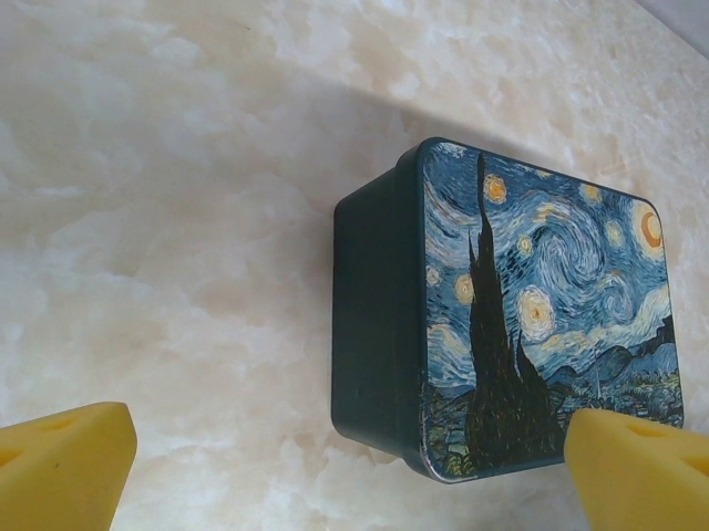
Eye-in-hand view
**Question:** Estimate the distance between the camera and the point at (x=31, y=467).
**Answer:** 0.066 meters from the camera.

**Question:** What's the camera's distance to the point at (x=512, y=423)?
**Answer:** 0.166 meters or so.

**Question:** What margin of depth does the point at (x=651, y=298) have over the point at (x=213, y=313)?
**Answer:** My estimate is 0.036 meters.

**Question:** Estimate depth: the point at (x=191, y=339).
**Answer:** Around 0.186 meters.

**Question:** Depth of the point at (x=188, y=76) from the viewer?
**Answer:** The depth is 0.203 meters.

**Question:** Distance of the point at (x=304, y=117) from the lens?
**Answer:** The depth is 0.230 meters.

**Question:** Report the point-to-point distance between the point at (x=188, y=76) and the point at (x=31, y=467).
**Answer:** They're about 0.185 meters apart.

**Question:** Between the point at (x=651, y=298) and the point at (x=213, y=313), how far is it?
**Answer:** Close to 0.223 meters.

